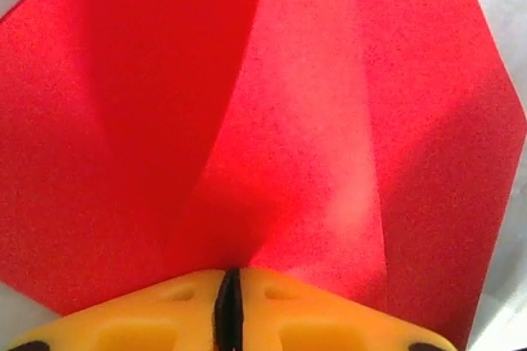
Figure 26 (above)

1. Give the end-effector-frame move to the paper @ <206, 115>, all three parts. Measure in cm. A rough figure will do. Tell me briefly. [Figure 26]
0 centimeters left, 4 centimeters up and 0 centimeters forward in the hand's frame.
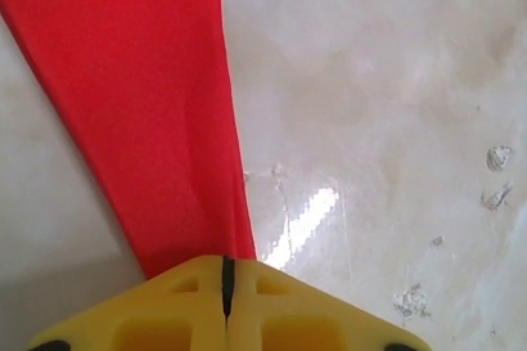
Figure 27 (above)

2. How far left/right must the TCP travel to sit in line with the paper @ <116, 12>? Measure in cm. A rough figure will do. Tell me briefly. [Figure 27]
Roughly 2 centimeters left.
